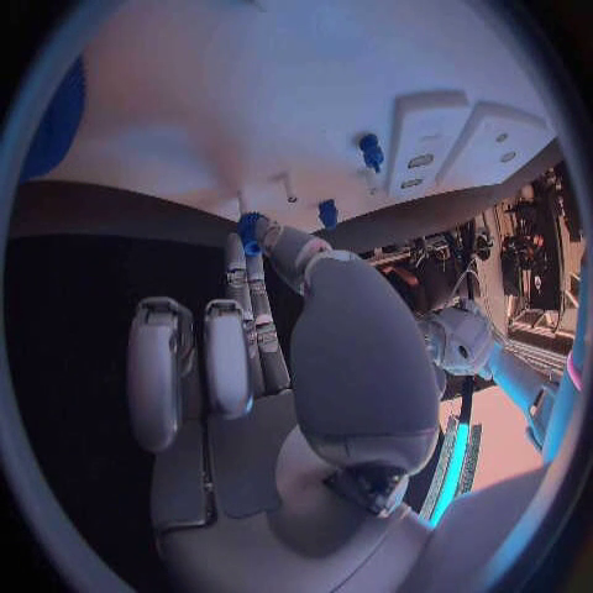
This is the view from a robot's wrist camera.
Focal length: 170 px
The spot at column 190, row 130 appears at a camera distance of 6 centimetres.
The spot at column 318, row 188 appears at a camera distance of 15 centimetres.
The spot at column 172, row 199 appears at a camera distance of 10 centimetres.
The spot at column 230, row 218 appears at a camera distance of 16 centimetres.
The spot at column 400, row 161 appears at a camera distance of 10 centimetres.
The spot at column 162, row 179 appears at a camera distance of 8 centimetres.
